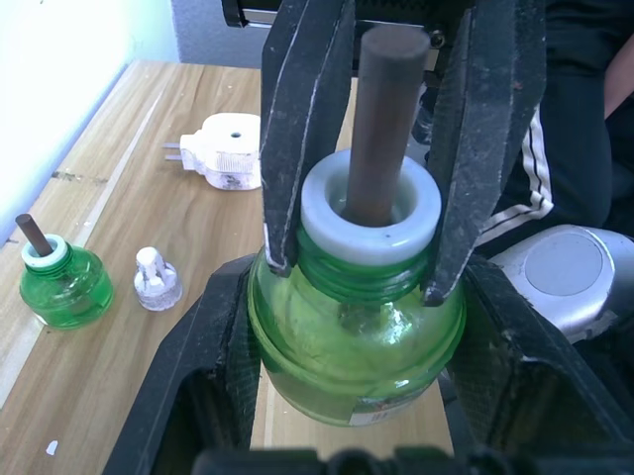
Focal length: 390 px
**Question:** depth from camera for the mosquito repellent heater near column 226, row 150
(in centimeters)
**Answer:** 30.7 centimeters.

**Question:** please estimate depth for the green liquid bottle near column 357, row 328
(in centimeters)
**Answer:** 6.5 centimeters.

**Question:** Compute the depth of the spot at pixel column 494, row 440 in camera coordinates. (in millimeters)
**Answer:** 66 millimeters.

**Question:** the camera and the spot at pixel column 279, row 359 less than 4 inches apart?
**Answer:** Yes.

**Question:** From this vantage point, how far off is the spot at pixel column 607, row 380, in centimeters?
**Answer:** 28.9 centimeters.

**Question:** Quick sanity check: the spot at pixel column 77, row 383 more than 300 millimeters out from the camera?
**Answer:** No.

